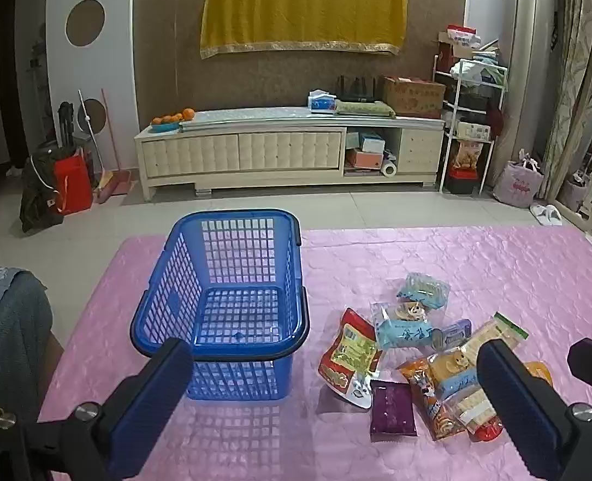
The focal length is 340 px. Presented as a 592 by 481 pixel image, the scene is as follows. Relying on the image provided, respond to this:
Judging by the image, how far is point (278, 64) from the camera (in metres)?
1.691

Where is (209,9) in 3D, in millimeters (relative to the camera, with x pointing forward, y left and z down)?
(1407, 488, -1202)

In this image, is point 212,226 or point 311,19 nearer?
point 212,226

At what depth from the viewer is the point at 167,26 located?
4.919 feet

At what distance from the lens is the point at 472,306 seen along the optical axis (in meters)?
0.472

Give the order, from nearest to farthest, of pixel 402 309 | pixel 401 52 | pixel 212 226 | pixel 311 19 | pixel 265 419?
1. pixel 265 419
2. pixel 402 309
3. pixel 212 226
4. pixel 311 19
5. pixel 401 52

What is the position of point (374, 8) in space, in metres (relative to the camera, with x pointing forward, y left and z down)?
(1.453, -0.391, -1.255)

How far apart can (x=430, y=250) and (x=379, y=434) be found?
39.0 cm

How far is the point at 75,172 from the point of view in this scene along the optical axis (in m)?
1.543

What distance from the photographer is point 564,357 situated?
0.357 m

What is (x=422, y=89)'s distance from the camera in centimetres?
155.5

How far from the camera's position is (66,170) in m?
1.494

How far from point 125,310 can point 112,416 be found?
1.552ft

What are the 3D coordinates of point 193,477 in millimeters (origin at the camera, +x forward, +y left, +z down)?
(266, 112, 239)

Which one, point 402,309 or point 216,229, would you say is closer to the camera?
point 402,309

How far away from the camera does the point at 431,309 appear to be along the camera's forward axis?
1.553 ft

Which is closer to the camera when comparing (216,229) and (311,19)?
(216,229)

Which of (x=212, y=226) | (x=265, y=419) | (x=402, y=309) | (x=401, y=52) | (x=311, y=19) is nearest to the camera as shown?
(x=265, y=419)

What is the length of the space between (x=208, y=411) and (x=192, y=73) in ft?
6.002

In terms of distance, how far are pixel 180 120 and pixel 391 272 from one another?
1.425 meters

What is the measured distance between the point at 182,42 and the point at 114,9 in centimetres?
50.1

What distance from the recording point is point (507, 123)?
1.546 m

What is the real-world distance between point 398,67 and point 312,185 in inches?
34.89
